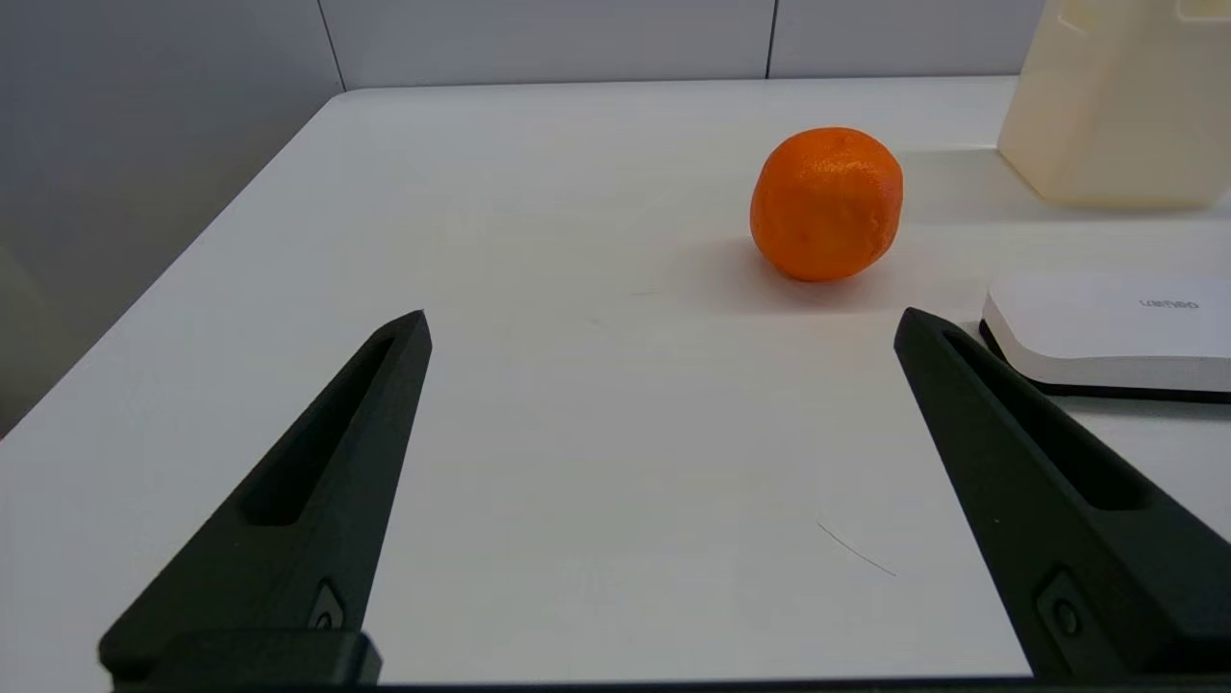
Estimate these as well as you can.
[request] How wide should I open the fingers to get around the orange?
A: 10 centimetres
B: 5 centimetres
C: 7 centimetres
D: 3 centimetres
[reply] C
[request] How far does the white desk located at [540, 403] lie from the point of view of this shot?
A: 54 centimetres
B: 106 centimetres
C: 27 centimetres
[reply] C
